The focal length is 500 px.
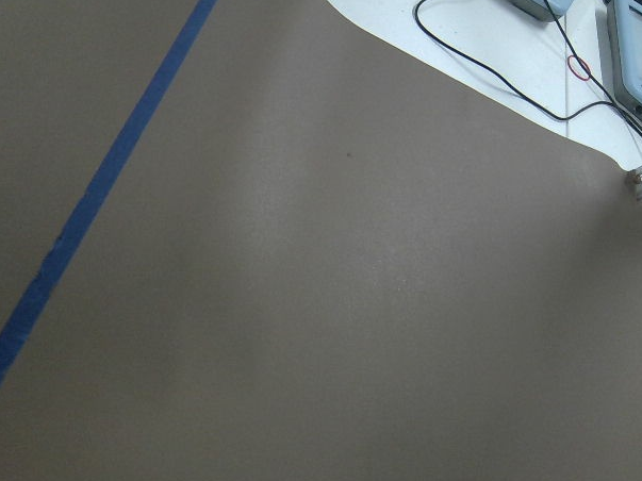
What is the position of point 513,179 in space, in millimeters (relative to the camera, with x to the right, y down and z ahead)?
(144, -46, 370)

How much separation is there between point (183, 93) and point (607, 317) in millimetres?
321

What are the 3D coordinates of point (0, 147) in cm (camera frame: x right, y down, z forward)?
(-15.3, -4.4, 23.7)

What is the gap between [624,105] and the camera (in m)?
0.68

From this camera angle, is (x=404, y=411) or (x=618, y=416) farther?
(x=618, y=416)

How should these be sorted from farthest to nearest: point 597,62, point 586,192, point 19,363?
point 597,62, point 586,192, point 19,363

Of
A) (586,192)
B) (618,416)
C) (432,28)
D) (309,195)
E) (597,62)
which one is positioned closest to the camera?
(309,195)

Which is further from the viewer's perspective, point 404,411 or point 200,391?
point 404,411

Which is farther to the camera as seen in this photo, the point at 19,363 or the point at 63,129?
the point at 63,129

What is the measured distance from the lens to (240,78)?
30.9 centimetres

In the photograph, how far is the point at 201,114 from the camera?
28.8 cm

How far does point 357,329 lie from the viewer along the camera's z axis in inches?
10.63

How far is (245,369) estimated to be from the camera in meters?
0.24

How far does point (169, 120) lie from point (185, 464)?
0.18m

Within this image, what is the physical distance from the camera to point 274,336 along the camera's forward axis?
0.25 metres

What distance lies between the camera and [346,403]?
251 millimetres

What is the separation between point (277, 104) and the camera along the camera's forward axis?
0.31m

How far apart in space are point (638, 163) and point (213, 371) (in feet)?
2.08

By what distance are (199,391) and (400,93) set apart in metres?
0.25

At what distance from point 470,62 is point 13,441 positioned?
0.57 metres

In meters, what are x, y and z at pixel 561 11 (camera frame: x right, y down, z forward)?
(0.328, -0.313, 0.678)

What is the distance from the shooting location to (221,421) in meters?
0.23

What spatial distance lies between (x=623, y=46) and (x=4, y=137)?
30.45 inches
